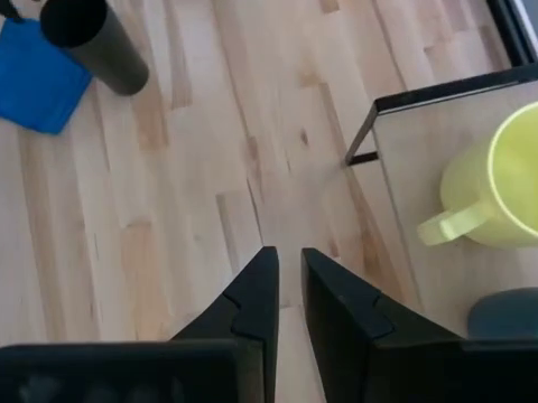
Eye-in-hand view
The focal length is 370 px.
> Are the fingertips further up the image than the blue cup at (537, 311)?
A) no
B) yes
B
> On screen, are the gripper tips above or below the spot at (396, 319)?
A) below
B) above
B
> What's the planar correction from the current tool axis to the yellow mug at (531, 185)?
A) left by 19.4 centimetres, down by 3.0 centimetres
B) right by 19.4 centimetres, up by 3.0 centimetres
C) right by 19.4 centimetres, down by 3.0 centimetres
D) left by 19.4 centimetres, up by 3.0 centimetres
C
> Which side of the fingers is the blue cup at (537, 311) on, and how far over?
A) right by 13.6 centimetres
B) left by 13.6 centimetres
A
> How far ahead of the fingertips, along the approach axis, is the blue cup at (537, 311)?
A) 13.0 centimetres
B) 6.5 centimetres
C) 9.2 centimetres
B
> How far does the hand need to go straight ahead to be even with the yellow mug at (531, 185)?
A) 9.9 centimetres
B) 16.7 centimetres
B
